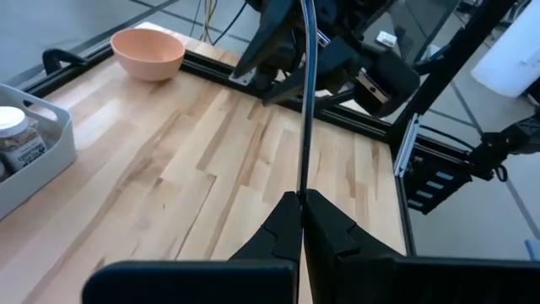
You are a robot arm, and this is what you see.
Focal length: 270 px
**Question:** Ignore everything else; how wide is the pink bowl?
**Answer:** 13.9 cm.

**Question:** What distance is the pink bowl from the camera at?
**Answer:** 64.5 cm.

